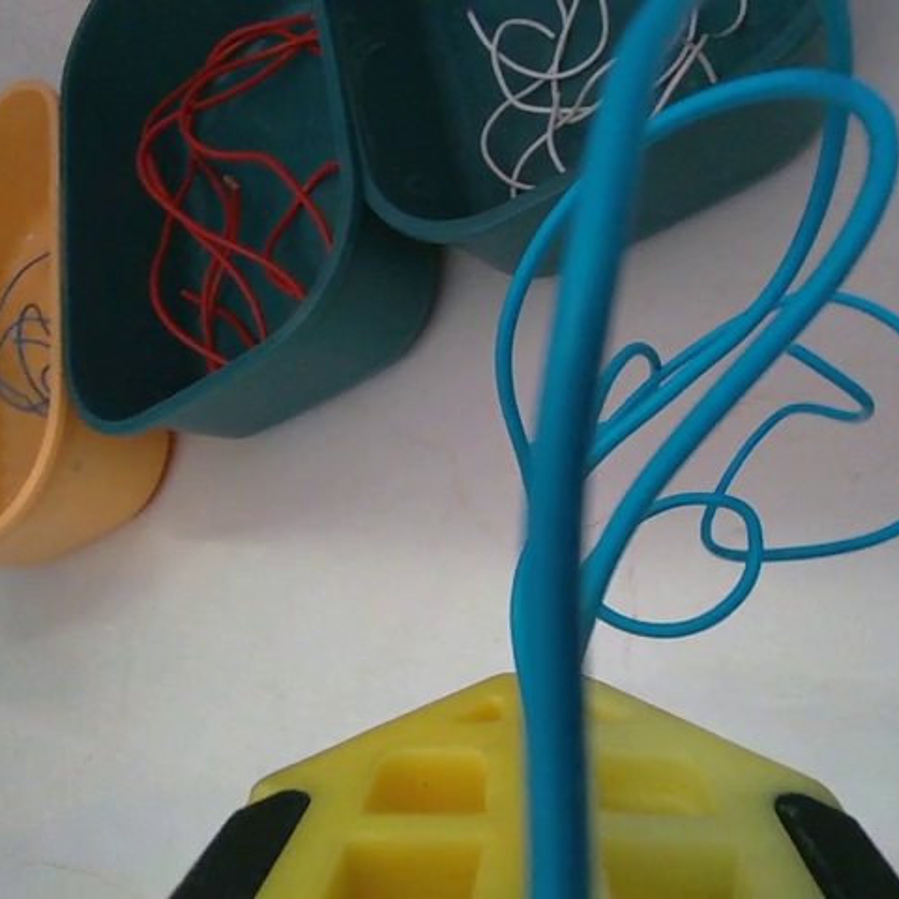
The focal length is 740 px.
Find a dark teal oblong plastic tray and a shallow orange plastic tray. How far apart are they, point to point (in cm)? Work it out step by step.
Dark teal oblong plastic tray: pixel (133, 379), depth ~ 32.2 cm
Shallow orange plastic tray: pixel (34, 486), depth ~ 29.7 cm
Offset across the image ~ 5.3 cm
Depth offset = 32.2 - 29.7 = 2.5 cm
Total distance = sqrt(offset across the image**2 + depth offset**2) = sqrt(5.3**2 + 2.5**2) = 5.9 cm
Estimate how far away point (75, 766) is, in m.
0.350
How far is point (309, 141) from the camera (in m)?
0.353
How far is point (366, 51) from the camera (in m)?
0.275
